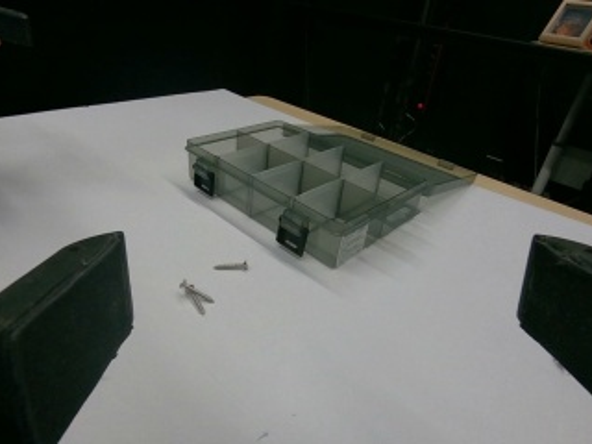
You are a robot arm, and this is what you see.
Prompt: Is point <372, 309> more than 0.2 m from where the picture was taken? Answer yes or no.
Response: Yes

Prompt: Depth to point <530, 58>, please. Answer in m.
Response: 1.081 m

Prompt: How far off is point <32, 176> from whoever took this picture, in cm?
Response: 38.5 cm

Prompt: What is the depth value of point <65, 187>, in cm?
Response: 37.3 cm

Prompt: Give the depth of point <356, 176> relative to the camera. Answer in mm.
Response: 368 mm

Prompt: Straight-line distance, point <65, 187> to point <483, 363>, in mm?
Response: 374 mm

